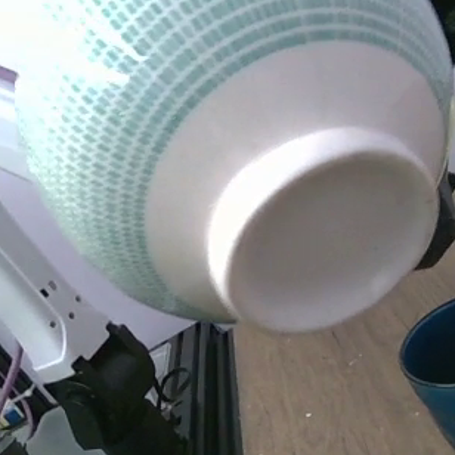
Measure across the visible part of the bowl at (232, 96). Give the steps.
Actual size ~ 9.7 cm
Opposite edges: (19, 118), (448, 118)
Size in the image = 448 - 19 = 429 px
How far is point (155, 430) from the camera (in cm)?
53.5
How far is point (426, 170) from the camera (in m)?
0.113
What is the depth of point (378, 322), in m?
0.577
